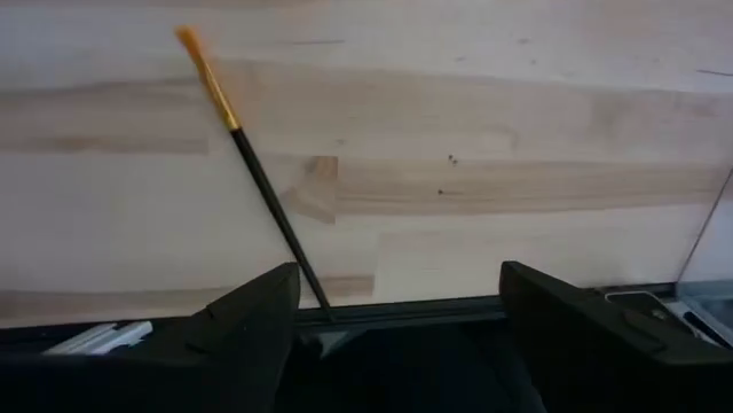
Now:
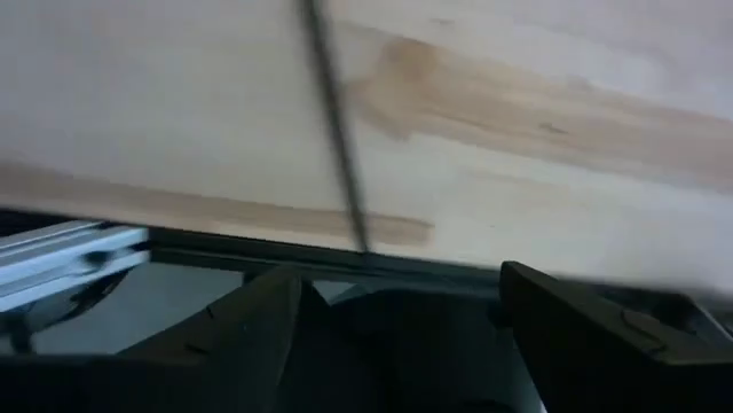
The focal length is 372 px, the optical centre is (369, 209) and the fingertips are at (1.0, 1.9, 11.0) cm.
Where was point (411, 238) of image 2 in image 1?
[358, 289]
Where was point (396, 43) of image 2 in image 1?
[310, 161]
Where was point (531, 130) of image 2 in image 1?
[432, 196]
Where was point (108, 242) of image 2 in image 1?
[128, 337]
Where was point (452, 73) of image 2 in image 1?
[357, 172]
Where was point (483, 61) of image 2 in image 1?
[378, 159]
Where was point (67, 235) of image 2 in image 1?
[98, 336]
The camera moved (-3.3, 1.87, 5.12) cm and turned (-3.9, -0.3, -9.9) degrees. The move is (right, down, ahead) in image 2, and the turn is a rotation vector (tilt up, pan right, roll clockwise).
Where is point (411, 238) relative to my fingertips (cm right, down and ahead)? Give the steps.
Match in image 1: (358, 289)
Lens distortion: small
With the camera's turn undone = (358, 289) rotated by (3.9, 0.3, 9.9) degrees = (349, 260)
Parallax in x = 349 − 411 = -62 px
Pixels from centre = 349 − 369 = -20 px
Depth = (focal length × move right − pixels from centre × move ahead) / parallax = (372 × (-3.3) − (-20) × 5.12) / (-62) = (-1227.6 − (-102.4)) / (-62) = -1125.2 / (-62) = 18.1 cm
Right of the camera = (x − centre x) × depth / focal length = (411 − 369) × 18.1 / 372 = 2.0 cm
Down from the camera = (y − centre y) × depth / focal length = (238 − 209) × 18.1 / 372 = 1.4 cm
From the fingertips = (right, down, depth) − fingertips = (2.0, 1.4, 18.1) − (1.0, 1.9, 11.0) = (1.0, -0.5, 7.1) cm
Is that point where the fingertips would close? no
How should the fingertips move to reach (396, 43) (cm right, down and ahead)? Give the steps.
Match in image 1: (310, 161)
Lens distortion: small
With the camera's turn undone = (310, 161) rotated by (3.9, 0.3, 9.9) degrees = (323, 126)
Parallax in y = 126 − 43 = 83 px
Pixels from centre = 126 − 209 = -83 px
Depth = (focal length × move down − pixels from centre × move ahead) / parallax = (372 × 1.87 − (-83) × 5.12) / 83 = (695.64 − (-424.96)) / 83 = 1120.6 / 83 = 13.5 cm
Right of the camera = (x − centre x) × depth / focal length = (396 − 369) × 13.5 / 372 = 1.0 cm
Down from the camera = (y − centre y) × depth / focal length = (43 − 209) × 13.5 / 372 = -6.0 cm
From the fingertips = (right, down, depth) − fingertips = (1.0, -6.0, 13.5) − (1.0, 1.9, 11.0) = (0.0, -7.9, 2.5) cm
Is that point where the fingertips would close? no
